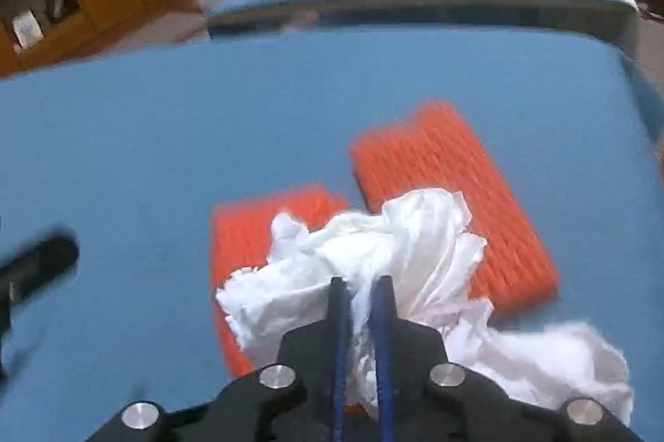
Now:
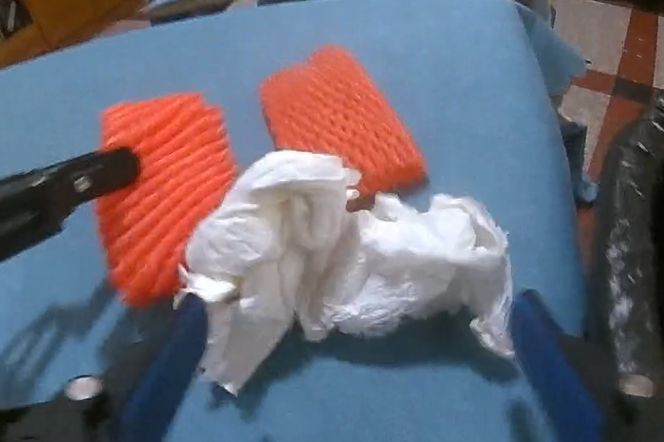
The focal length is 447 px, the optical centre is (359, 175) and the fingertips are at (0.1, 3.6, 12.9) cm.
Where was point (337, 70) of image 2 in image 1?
[448, 137]
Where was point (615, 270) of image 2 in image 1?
out of view
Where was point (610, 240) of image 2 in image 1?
out of view
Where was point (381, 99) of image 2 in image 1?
[501, 183]
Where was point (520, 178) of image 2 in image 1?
[648, 294]
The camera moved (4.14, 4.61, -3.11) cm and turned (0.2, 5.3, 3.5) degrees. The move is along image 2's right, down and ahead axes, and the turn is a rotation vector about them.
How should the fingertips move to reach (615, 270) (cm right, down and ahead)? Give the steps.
Same point in image 1: out of view, so can't triangulate
Estimated depth ≈ 13.0 cm
Right of the camera ≈ 8.7 cm
Down from the camera ≈ 3.2 cm
From the fingertips = (right, down, depth) − fingertips = (8.7, 3.2, 13.0) − (0.1, 3.6, 12.9) = (8.6, -0.4, 0.1) cm
Between the fingers? no
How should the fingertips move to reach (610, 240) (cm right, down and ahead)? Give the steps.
Same point in image 1: out of view, so can't triangulate
Estimated depth ≈ 14.0 cm
Right of the camera ≈ 9.0 cm
Down from the camera ≈ 2.3 cm
From the fingertips = (right, down, depth) − fingertips = (9.0, 2.3, 14.0) − (0.1, 3.6, 12.9) = (8.9, -1.3, 1.1) cm
Between the fingers? no
